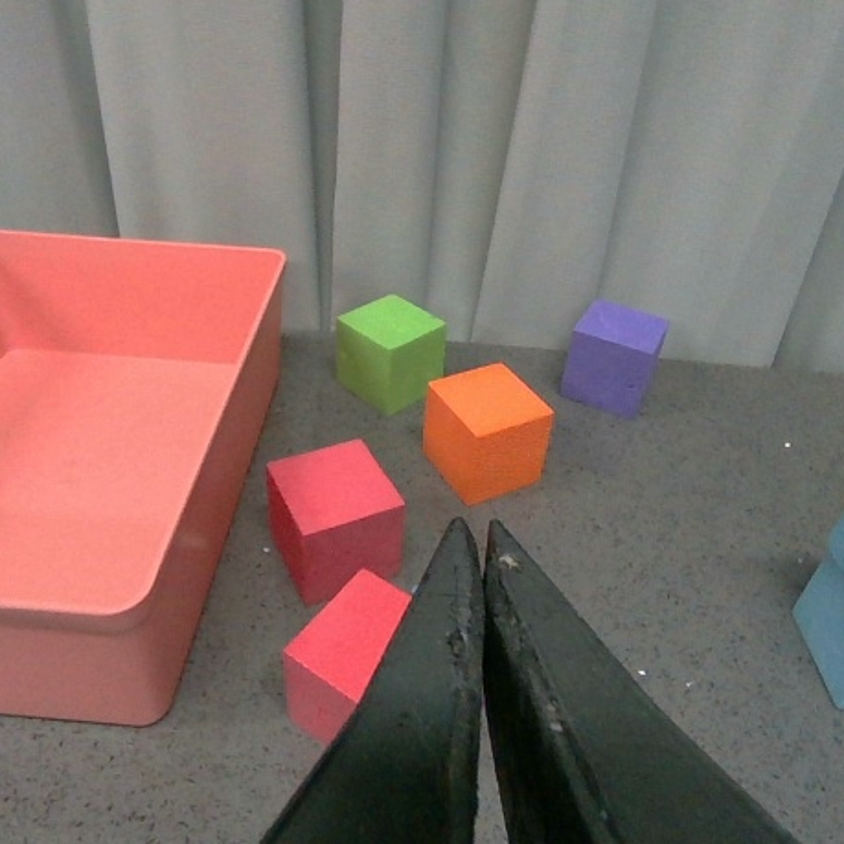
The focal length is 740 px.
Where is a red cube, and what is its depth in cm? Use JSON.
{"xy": [348, 650], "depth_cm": 32.2}
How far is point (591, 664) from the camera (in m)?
0.072
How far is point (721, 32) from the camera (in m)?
0.500
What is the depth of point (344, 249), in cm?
60.9
